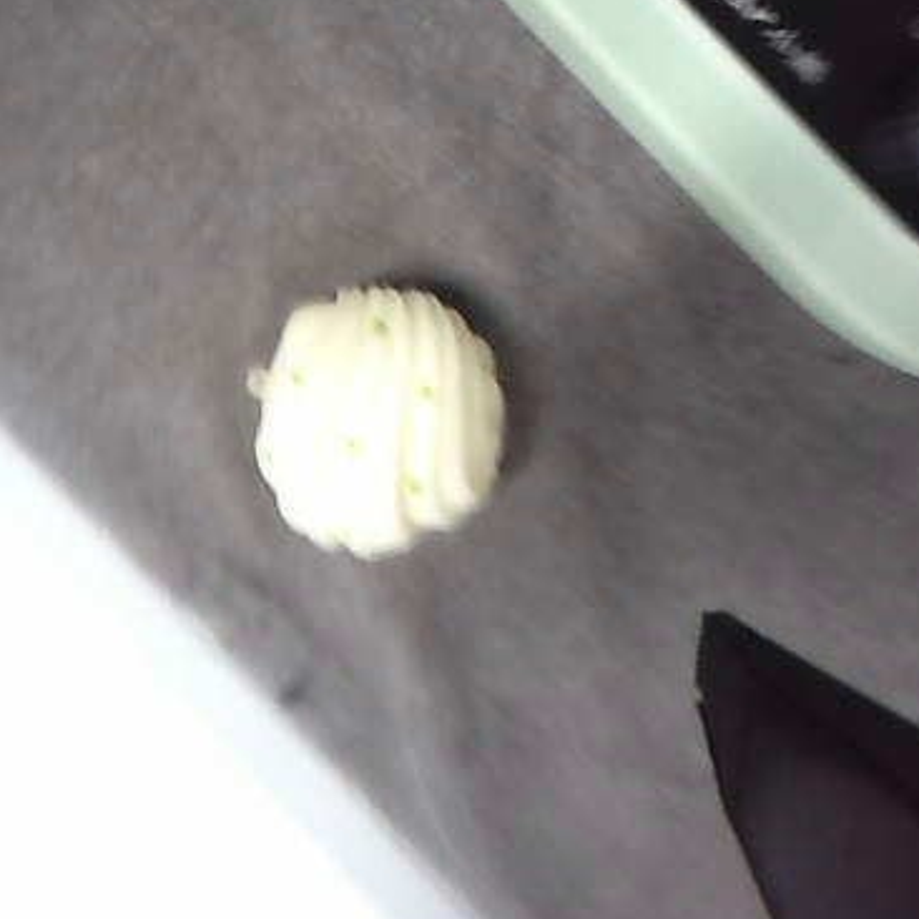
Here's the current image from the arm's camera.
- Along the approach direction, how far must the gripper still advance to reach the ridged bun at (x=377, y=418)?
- 0.113 metres
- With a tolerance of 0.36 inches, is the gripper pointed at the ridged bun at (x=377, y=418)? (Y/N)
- N
